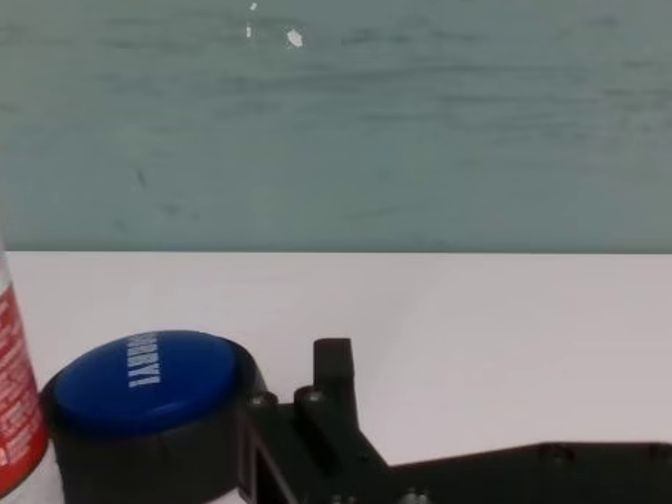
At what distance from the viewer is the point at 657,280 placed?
44.7 cm

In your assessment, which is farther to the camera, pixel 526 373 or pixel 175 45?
pixel 175 45

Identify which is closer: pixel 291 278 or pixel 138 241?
pixel 291 278

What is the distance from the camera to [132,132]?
52.8 centimetres

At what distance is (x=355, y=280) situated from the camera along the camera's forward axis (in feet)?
1.570

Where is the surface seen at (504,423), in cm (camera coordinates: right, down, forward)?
(6.2, 6.3, 33.6)

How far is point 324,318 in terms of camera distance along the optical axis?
0.437m

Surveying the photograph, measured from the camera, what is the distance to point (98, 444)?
0.951ft

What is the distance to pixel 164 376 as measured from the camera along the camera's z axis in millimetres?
309

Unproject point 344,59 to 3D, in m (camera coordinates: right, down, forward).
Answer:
(0.005, -0.104, 0.480)

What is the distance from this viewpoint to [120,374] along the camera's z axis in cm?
31.1

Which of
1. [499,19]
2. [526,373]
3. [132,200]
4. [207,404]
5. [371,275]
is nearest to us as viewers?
[207,404]

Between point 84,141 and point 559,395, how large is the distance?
12.86 inches

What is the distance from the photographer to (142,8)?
49.8cm

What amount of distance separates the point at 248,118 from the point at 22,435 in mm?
284

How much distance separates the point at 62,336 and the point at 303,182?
15.9 cm

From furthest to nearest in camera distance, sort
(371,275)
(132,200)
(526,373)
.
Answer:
(132,200)
(371,275)
(526,373)

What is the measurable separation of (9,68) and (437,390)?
33.6 cm

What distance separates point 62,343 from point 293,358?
12.0cm

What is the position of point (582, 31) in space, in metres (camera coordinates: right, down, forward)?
(0.122, -0.109, 0.446)

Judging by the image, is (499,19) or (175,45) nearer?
(499,19)

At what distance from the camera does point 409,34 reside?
46.7 centimetres

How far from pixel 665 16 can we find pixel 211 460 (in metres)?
0.302
